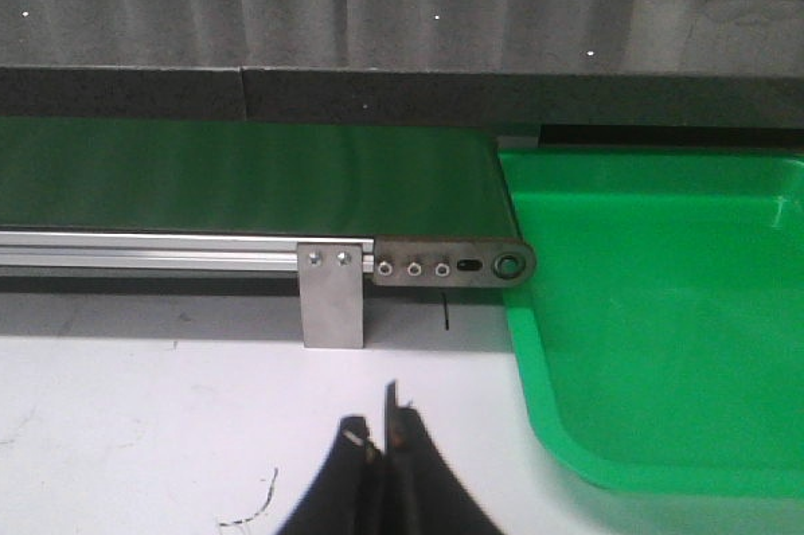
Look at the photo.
(1) What advance is still needed to bring the fingertips level with the green tray at 656,321? I need it in centimetres. Reply in plain English.
Solution: The green tray at 656,321 is 26.5 cm ahead.
(2) Could you work out how far sideways the hand has to go to line up with the green tray at 656,321? I need it in centimetres. Reply in plain English.
Solution: Looks like 16.5 cm right.
